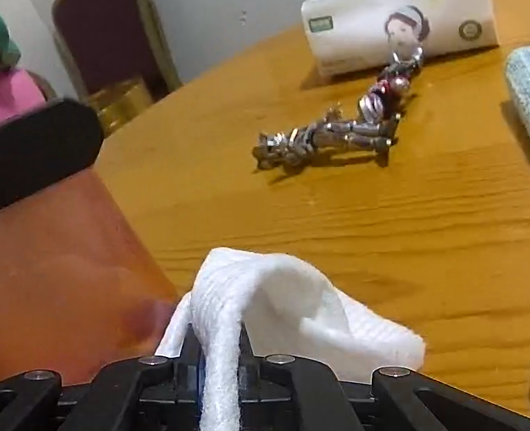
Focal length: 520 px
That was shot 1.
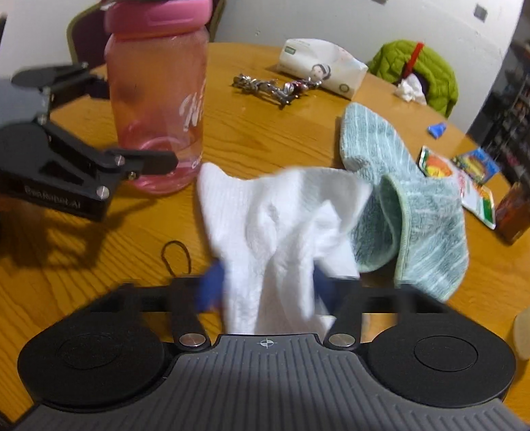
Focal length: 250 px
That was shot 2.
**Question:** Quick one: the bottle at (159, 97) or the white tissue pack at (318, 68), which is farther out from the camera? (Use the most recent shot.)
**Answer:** the white tissue pack

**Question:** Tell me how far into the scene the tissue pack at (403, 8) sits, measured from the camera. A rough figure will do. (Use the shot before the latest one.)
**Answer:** 394 millimetres

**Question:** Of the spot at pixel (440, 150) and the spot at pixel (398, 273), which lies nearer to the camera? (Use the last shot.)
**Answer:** the spot at pixel (398, 273)

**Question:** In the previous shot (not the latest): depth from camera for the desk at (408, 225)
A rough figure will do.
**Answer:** 248 millimetres

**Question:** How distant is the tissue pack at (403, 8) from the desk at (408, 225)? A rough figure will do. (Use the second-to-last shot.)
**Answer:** 230 millimetres

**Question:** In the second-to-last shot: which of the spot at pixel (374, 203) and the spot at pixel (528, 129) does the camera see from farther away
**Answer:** the spot at pixel (374, 203)

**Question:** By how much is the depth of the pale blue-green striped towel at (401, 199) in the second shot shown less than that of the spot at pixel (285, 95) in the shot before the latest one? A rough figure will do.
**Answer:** 295 millimetres

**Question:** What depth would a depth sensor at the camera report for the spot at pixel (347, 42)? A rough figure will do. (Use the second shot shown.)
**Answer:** 1241 millimetres

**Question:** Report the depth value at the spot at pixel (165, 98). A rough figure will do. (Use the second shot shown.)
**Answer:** 149 millimetres

